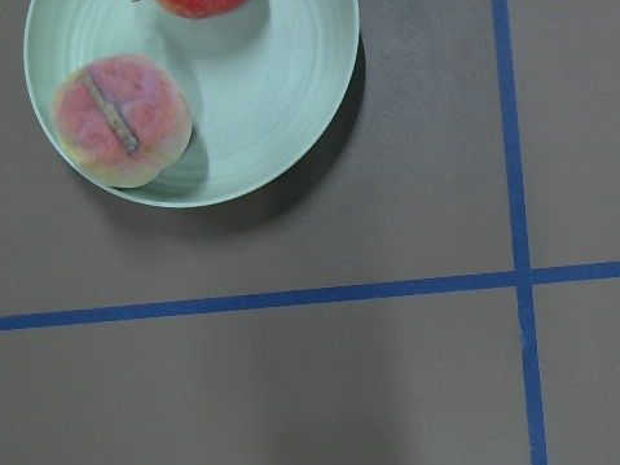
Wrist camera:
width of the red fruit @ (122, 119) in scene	0.08 meters
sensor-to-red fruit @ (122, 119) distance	0.34 meters
